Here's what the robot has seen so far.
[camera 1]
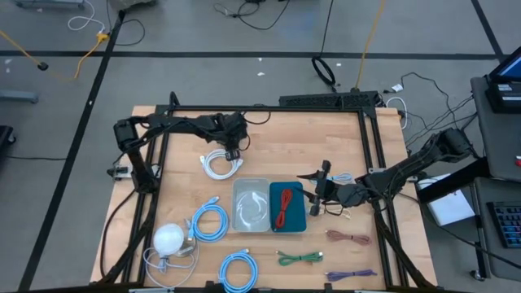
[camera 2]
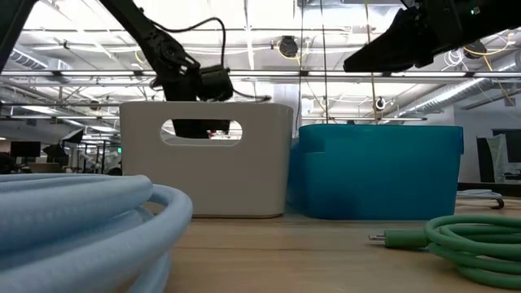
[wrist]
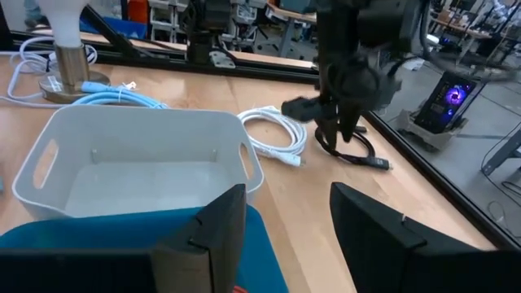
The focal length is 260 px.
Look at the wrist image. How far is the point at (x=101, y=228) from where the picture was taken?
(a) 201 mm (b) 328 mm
a
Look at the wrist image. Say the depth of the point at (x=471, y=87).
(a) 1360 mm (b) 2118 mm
b
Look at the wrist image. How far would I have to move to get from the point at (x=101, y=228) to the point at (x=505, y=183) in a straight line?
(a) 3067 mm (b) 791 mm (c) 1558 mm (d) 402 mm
a
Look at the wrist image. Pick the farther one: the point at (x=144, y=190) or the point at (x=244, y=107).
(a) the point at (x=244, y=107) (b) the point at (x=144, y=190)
a
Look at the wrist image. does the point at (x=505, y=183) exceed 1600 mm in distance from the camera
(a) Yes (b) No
a
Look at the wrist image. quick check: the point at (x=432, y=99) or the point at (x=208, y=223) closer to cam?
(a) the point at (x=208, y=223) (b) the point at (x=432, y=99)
a
